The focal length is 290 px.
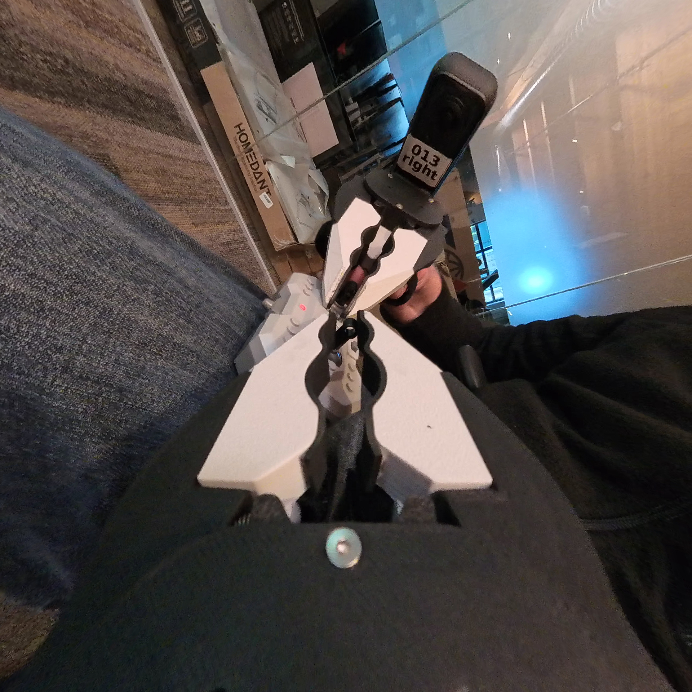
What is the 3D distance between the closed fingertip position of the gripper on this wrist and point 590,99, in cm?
131.6

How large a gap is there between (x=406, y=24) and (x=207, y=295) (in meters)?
2.735

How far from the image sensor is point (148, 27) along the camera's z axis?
1.067 m

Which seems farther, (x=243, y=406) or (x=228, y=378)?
(x=228, y=378)

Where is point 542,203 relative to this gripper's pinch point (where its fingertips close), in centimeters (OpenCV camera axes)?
(66.6, -46.7, 83.3)

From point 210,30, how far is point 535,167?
1270mm

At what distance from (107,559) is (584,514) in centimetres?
20.8

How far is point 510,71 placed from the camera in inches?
35.99

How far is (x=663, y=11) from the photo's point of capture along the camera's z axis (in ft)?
2.649

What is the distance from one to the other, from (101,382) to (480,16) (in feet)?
4.515

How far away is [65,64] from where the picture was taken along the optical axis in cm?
76.8

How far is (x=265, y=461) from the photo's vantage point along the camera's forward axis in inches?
2.65

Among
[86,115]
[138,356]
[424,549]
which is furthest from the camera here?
[86,115]

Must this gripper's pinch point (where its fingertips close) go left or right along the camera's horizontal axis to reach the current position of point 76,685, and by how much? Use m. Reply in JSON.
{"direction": "left", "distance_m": 0.034}

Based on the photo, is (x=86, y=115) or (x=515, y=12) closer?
(x=86, y=115)

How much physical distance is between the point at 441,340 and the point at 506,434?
314 millimetres

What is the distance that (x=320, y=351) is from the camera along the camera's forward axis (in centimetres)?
10.4

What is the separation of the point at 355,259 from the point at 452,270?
6.176 feet

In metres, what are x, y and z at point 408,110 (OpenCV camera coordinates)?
(0.537, -2.031, 2.507)

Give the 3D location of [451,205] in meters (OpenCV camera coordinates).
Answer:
(0.628, -0.836, 1.728)

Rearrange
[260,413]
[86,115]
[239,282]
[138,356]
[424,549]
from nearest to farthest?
1. [424,549]
2. [260,413]
3. [138,356]
4. [239,282]
5. [86,115]

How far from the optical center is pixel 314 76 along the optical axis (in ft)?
5.412

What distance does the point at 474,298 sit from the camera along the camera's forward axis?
76.43 inches

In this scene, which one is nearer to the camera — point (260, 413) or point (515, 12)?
point (260, 413)

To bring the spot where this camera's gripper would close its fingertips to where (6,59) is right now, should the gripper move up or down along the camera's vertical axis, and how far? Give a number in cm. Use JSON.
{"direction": "up", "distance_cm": 63.1}

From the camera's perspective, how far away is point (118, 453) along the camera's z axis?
10.4cm

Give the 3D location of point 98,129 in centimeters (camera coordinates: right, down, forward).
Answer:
(-68.9, -60.5, 81.0)
